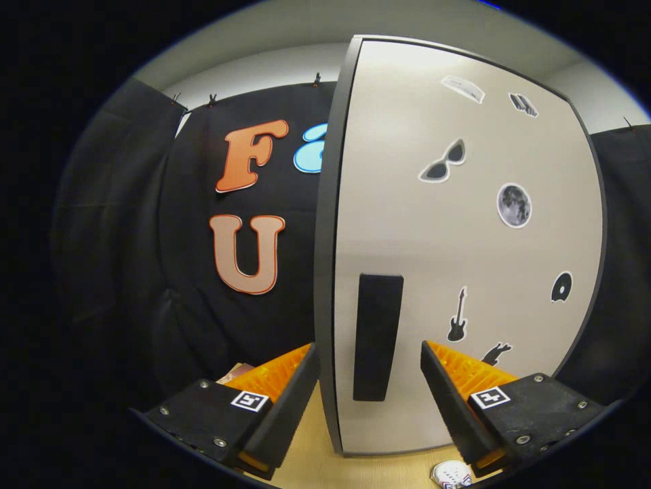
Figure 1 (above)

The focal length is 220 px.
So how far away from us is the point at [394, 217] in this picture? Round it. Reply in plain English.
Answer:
Seen from the camera, the point at [394, 217] lies at a depth of 17 centimetres.
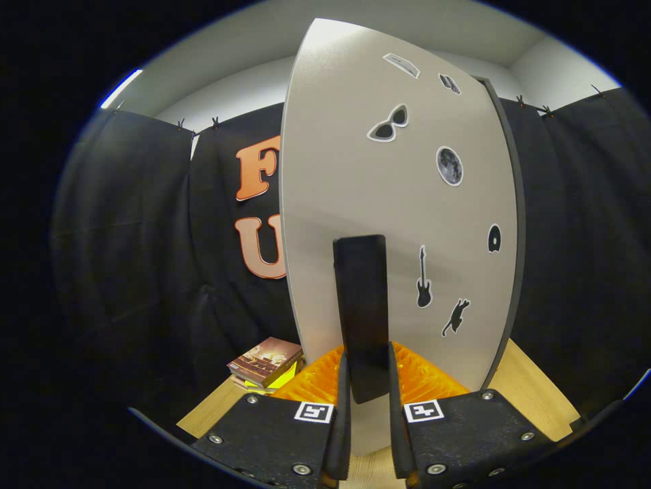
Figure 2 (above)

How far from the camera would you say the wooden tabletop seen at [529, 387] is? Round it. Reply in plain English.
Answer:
From the viewpoint of this photo, the wooden tabletop seen at [529, 387] is 33 centimetres away.
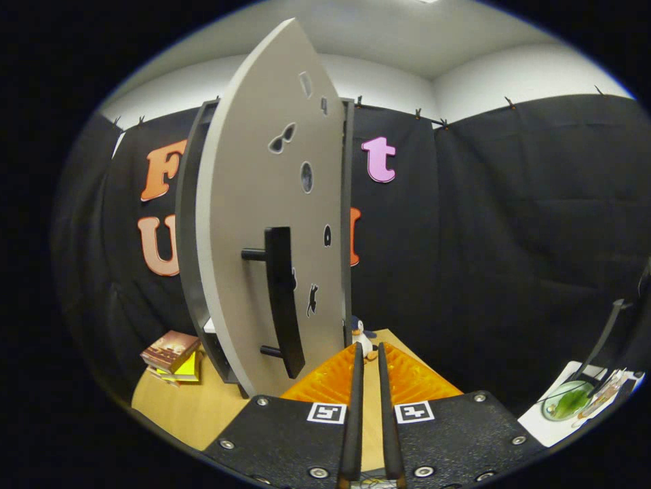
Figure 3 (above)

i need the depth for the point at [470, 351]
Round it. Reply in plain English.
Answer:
The point at [470, 351] sits 89 centimetres from the camera.
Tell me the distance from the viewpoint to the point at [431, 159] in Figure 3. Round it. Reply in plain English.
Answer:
From where the picture was taken, the point at [431, 159] in Figure 3 is about 105 centimetres away.
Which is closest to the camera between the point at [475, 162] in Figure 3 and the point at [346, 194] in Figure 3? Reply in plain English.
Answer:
Comparing the point at [475, 162] in Figure 3 and the point at [346, 194] in Figure 3, the smaller distance from the camera belongs to the point at [346, 194] in Figure 3.
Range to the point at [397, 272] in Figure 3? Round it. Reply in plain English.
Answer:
Seen from the camera, the point at [397, 272] in Figure 3 lies at a depth of 109 centimetres.
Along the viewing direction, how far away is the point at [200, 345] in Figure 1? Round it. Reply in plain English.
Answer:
The estimated depth of the point at [200, 345] in Figure 1 from the camera is 67 centimetres.
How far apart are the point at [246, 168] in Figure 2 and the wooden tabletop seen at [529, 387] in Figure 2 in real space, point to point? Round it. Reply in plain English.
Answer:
Measured in 3D, the distance from the point at [246, 168] in Figure 2 to the wooden tabletop seen at [529, 387] in Figure 2 is 143 centimetres.
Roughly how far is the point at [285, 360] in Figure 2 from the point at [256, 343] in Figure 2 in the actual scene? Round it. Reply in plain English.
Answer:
Measured point to point, the point at [285, 360] in Figure 2 and the point at [256, 343] in Figure 2 are 35 centimetres apart.
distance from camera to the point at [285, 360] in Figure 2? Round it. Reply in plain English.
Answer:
The range from the camera to the point at [285, 360] in Figure 2 is 59 centimetres.
